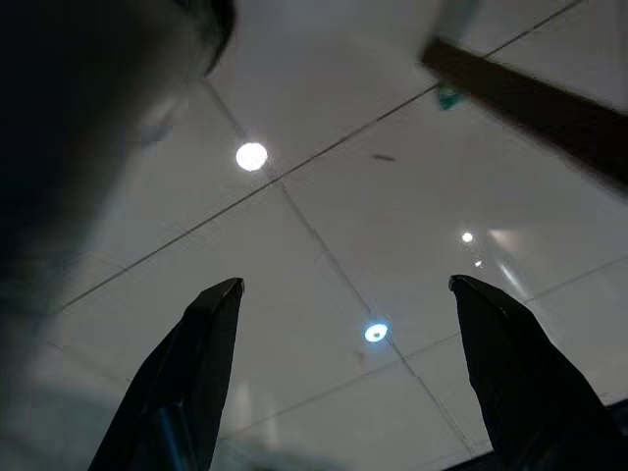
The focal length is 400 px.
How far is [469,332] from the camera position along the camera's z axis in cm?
10.5

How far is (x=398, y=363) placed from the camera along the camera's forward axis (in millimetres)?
975

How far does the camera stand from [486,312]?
0.094m

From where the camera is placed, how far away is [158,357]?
7.9 cm

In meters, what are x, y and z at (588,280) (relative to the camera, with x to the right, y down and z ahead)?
(0.670, 0.123, 0.968)

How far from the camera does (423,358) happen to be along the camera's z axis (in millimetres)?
981

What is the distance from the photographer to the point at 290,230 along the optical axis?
30.20 inches

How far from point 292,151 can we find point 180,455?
0.647m

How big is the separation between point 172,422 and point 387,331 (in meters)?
0.895

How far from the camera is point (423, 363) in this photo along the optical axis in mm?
991

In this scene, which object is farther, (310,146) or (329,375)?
(329,375)

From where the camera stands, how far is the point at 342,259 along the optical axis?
2.670 feet

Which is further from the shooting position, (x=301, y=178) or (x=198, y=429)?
(x=301, y=178)

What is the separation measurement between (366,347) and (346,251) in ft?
0.882

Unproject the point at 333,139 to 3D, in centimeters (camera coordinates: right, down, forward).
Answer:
(3.2, -15.7, 69.0)

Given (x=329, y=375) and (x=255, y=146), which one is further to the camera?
(x=329, y=375)

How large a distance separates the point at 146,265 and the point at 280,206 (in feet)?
0.923
